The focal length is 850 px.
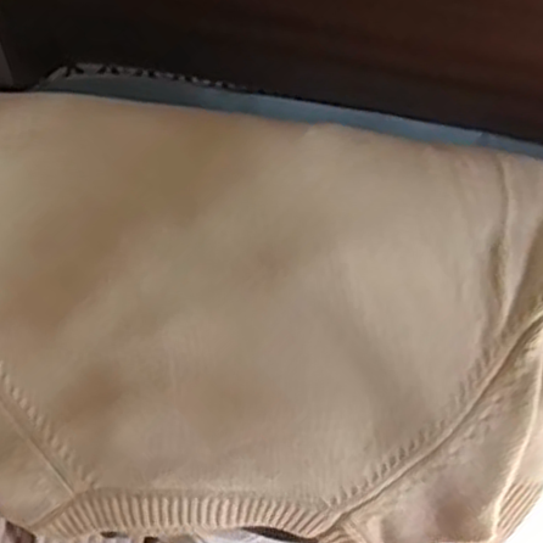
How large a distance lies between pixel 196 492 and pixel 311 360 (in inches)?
4.83

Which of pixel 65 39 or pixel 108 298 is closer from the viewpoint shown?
pixel 108 298

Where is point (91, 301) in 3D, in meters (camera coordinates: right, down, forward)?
(-0.129, 0.021, 0.596)

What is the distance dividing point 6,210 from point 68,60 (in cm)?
34.7

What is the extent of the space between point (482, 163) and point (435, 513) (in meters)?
0.248

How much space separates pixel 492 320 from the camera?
62.2 cm

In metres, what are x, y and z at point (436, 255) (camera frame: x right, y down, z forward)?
(0.114, -0.012, 0.613)

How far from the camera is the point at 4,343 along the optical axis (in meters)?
0.598

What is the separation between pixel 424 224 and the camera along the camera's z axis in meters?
0.609

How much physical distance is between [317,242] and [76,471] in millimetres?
234

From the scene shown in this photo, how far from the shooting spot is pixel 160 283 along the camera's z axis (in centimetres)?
59.2

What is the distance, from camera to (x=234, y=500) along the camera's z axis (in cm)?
60.8

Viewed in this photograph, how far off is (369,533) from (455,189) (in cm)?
25.4

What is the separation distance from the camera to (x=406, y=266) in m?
0.605

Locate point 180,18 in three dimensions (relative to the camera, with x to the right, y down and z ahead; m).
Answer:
(-0.087, -0.241, 0.798)

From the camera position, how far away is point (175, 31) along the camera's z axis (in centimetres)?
82.5

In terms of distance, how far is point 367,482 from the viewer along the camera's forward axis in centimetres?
60.9

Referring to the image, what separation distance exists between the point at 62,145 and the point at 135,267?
0.344 ft

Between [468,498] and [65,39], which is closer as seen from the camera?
[468,498]

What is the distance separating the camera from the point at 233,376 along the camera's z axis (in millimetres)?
592
